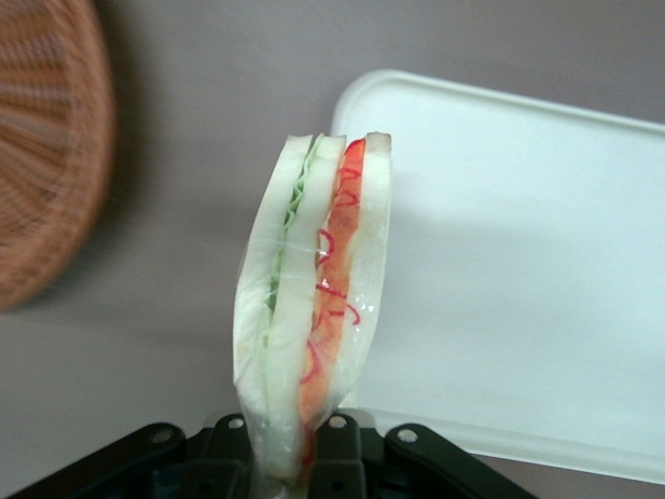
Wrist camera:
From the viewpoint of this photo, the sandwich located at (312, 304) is 13.1 cm away.
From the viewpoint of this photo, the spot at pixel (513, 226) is 29.2 cm away.
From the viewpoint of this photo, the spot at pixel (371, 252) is 14.4 cm away.
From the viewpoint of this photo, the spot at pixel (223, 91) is 27.2 cm away.
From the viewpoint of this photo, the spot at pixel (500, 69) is 26.6 cm away.
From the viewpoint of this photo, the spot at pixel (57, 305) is 31.5 cm away.
